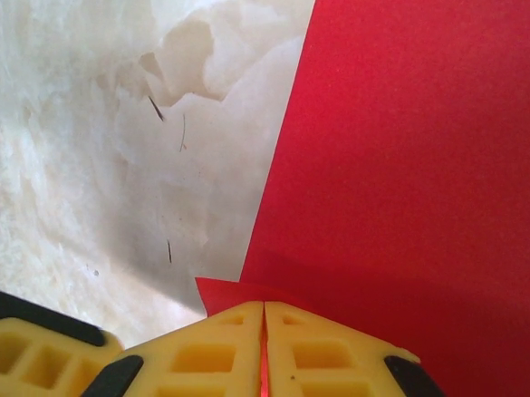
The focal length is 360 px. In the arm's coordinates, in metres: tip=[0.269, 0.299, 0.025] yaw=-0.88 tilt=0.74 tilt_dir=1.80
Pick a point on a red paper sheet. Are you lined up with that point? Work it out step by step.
Red paper sheet: pixel (404, 220)
Spot straight below the gripper: (294, 298)
Gap right in the image ≈ 0.030 m
Gap up in the image ≈ 0.028 m
Image right, in the arm's axes = (cos(yaw), sin(yaw)) = (cos(-0.88), sin(-0.88)) = (0.637, -0.771)
Image up, in the arm's axes = (-sin(yaw), cos(yaw)) = (0.771, 0.637)
Move = gap right · image right + gap up · image up = 0.030 · (0.637, -0.771) + 0.028 · (0.771, 0.637) = (0.041, -0.005) m
Target = tip + move = (0.269, 0.299) + (0.041, -0.005) = (0.310, 0.294) m
Distance to move = √(0.041² + (-0.005)²) = 0.041 m
Lined up (within 0.02 m)? 0.041 ≥ 0.02, so no
